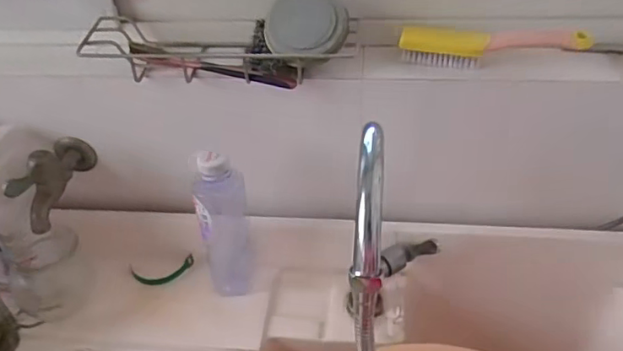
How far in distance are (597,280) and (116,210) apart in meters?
0.594

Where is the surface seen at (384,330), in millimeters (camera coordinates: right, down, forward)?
(81, 172, 639)

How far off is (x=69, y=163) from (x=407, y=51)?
1.348 feet

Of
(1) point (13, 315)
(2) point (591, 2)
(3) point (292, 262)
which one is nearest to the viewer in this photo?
(2) point (591, 2)

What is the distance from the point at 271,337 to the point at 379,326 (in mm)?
121

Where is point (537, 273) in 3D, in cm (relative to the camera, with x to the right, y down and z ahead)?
(28.2, 12.3, 71.9)

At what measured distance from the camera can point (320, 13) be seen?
565 mm

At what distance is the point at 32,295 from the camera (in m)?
0.638

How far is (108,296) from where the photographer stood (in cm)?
69.0

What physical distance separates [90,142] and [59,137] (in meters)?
0.036

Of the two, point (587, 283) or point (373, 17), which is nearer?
point (373, 17)

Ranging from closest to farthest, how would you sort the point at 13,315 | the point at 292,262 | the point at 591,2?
the point at 591,2 < the point at 13,315 < the point at 292,262

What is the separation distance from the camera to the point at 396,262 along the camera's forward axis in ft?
2.144

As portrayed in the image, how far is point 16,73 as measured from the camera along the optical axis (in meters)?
0.682

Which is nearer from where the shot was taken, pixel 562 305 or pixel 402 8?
pixel 402 8

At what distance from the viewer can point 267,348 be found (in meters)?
0.626

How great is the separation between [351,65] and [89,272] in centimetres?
39.7

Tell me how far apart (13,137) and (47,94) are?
66 millimetres

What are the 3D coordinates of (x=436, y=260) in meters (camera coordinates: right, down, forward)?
(0.159, 0.108, 0.732)

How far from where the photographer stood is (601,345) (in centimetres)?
67.8

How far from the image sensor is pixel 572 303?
2.314 ft

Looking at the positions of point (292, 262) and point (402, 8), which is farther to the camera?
point (292, 262)

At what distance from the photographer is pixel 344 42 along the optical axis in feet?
1.866
